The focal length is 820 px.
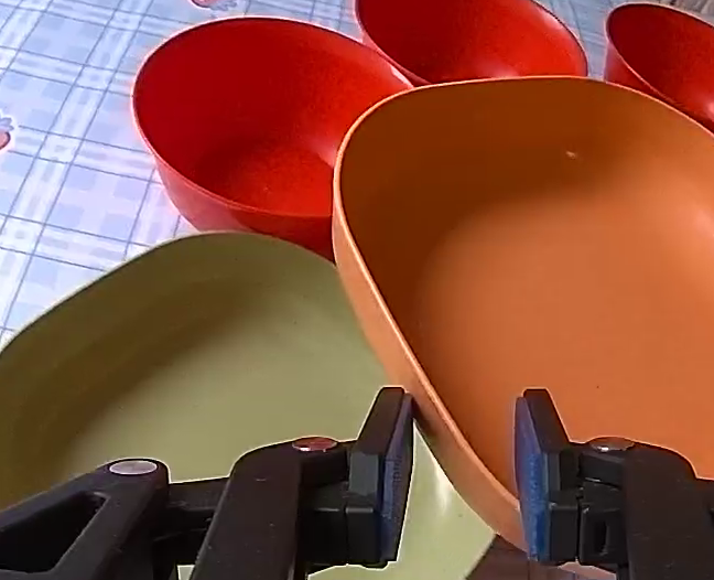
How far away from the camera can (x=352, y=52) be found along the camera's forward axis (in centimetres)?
32.5

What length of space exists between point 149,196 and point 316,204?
0.065 m

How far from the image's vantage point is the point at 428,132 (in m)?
0.197

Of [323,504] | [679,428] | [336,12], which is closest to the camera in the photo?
[323,504]

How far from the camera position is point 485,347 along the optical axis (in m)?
0.179

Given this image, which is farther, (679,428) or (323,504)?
(679,428)

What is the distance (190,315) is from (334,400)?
0.053m

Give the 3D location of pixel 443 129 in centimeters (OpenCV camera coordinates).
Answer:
(2.1, -3.9, 19.8)

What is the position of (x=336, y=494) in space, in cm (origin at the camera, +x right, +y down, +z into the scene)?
(-0.3, 2.6, 10.4)

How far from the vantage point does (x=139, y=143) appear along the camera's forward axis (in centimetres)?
32.4

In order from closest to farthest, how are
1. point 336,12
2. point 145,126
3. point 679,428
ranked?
point 679,428
point 145,126
point 336,12

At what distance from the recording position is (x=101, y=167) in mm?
311

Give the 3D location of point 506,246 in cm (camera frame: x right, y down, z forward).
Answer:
(3.6, -1.0, 19.7)

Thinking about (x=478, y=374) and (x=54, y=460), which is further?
(x=54, y=460)

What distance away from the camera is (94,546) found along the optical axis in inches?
3.12

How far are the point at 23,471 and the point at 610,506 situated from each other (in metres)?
0.171

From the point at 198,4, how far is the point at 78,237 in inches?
6.51

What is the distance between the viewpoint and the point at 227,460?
24.2 centimetres

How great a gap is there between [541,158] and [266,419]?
4.50 inches

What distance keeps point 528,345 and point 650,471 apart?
89 millimetres

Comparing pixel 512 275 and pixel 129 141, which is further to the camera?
pixel 129 141

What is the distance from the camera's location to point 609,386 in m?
0.179

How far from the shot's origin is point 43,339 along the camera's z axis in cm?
22.8
